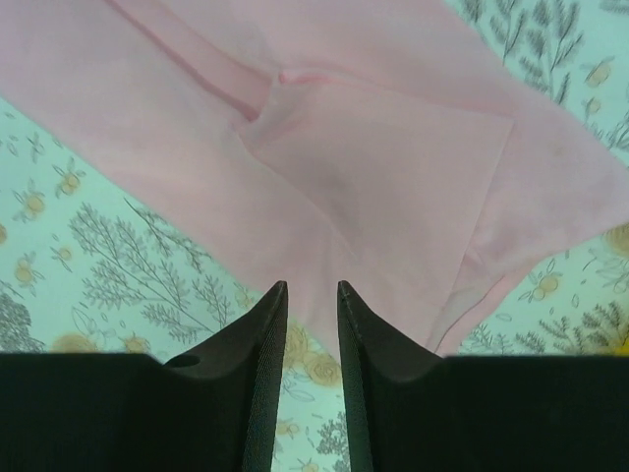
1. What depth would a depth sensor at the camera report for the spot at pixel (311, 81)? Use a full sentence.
Along the camera's viewing axis, the spot at pixel (311, 81) is 253 millimeters out.
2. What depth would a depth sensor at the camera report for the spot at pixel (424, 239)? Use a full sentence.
Along the camera's viewing axis, the spot at pixel (424, 239) is 273 millimeters out.
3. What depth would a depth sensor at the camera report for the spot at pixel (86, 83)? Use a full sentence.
Along the camera's viewing axis, the spot at pixel (86, 83) is 263 millimeters out.
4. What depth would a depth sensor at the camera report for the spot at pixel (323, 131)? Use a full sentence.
Along the camera's viewing axis, the spot at pixel (323, 131) is 260 millimeters out.
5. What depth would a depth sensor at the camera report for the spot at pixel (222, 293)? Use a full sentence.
Along the camera's viewing axis, the spot at pixel (222, 293) is 294 millimeters out.
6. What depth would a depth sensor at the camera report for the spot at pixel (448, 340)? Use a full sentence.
Along the camera's viewing axis, the spot at pixel (448, 340) is 290 millimeters out.
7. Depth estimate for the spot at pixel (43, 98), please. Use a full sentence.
The distance from the camera to the spot at pixel (43, 98) is 267 millimeters.
